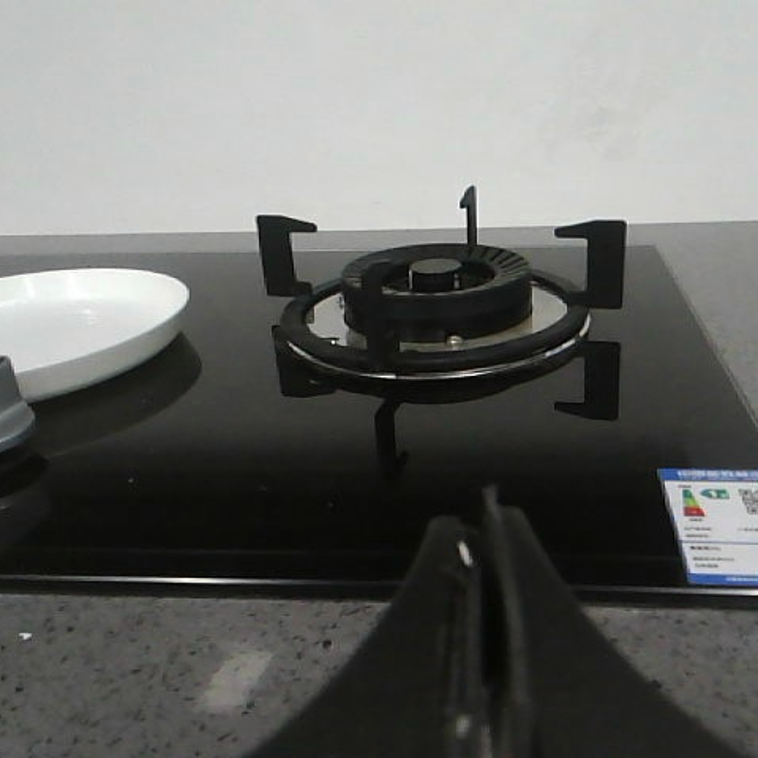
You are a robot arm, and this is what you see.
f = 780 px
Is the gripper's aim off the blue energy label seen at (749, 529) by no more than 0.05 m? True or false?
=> false
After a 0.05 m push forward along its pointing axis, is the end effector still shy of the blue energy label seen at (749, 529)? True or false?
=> true
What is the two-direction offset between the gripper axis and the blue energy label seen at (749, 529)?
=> 0.089 m right, then 0.070 m down
